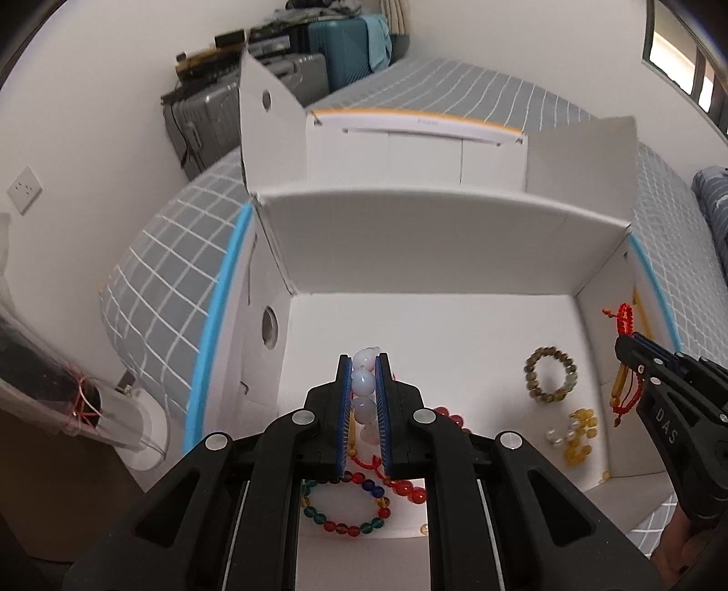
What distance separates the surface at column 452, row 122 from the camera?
Around 34.0 centimetres.
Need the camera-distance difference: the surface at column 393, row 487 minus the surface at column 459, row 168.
Looks like -18.9 centimetres.
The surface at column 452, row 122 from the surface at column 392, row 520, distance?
~47.9 centimetres
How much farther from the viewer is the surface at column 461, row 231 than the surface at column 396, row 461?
13.6 centimetres behind.
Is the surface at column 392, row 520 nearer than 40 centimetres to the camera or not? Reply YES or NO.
YES
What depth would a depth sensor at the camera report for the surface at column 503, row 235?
20.0 centimetres or so.
